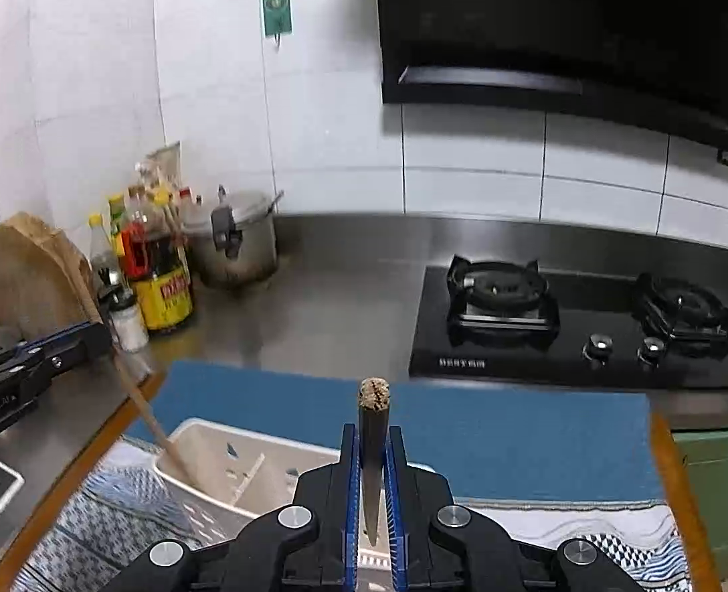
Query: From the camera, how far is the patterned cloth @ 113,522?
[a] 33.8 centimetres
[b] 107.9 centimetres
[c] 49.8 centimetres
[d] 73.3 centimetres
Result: a
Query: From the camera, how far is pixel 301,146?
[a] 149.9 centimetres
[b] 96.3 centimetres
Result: b
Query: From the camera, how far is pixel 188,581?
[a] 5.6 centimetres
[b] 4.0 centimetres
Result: a
